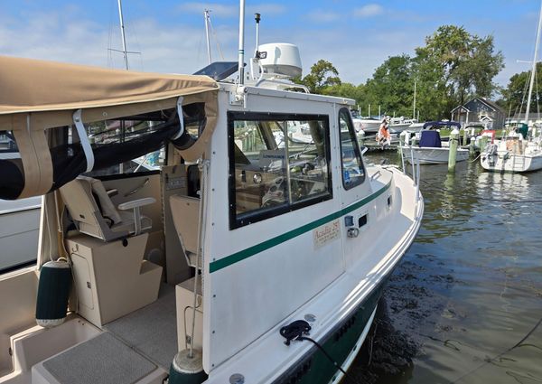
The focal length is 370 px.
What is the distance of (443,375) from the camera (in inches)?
147

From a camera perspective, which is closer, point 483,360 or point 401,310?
point 483,360

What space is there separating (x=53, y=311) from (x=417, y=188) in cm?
456

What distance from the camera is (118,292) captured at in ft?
9.67

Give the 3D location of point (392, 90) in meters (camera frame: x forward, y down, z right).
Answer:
(49.84, -13.66, 16.40)

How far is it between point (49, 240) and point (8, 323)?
27.4 inches

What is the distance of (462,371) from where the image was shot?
377 cm

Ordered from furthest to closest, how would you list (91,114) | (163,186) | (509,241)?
(509,241) → (163,186) → (91,114)

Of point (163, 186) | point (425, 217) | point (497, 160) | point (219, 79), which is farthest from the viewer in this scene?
point (497, 160)

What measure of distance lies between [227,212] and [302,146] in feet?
3.23

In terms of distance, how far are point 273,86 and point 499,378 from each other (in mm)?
3583

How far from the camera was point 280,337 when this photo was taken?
7.61 ft

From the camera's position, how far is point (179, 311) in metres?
2.29

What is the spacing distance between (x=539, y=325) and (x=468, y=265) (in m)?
1.92

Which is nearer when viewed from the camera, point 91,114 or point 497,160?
point 91,114

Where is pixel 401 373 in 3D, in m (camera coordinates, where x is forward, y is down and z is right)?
(3.79, 1.86, 1.34)

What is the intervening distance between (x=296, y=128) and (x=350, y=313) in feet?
4.60

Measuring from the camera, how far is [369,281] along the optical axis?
3117 mm

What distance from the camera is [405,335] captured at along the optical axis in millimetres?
4379

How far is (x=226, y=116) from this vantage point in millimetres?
1983

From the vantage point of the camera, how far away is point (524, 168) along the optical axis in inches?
611

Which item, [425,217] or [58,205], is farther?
[425,217]

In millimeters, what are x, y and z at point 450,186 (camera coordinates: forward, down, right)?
(13539, -199, 6576)
